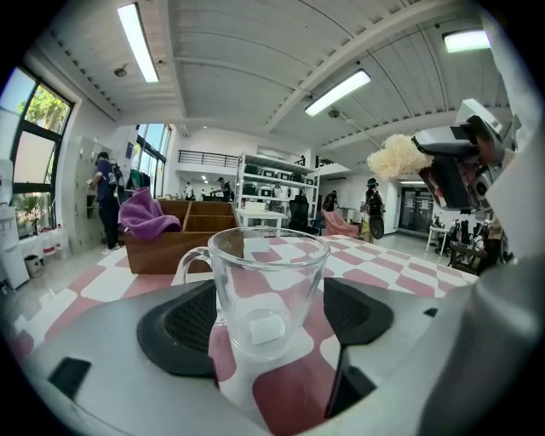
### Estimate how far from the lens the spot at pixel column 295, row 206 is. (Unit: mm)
2728 mm

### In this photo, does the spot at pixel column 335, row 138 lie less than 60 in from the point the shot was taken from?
nope

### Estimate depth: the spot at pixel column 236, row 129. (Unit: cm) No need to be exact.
267 cm

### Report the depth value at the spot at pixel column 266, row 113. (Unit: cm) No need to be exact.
235 cm

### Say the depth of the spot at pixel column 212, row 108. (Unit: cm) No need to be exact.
209 cm

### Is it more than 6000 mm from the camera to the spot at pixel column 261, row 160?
nope

